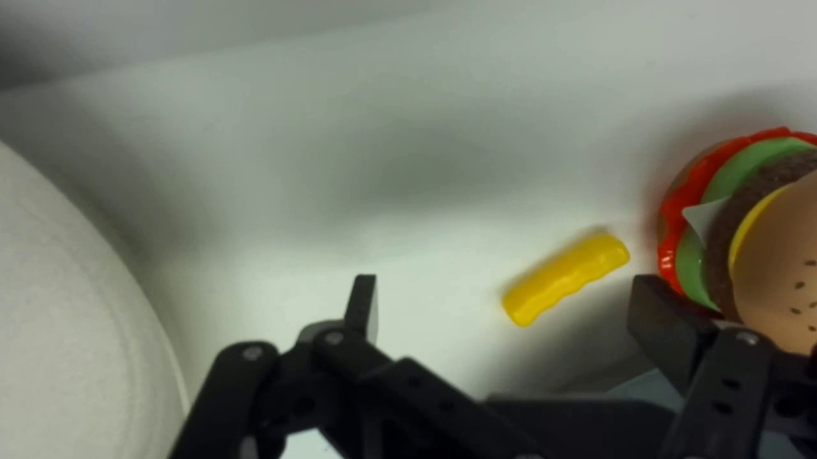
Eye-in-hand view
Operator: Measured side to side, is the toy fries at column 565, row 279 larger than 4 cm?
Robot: Nope
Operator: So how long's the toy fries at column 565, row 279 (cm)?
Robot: 5.3 cm
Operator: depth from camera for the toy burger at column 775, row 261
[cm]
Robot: 14.0 cm
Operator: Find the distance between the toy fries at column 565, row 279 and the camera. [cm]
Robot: 18.9 cm
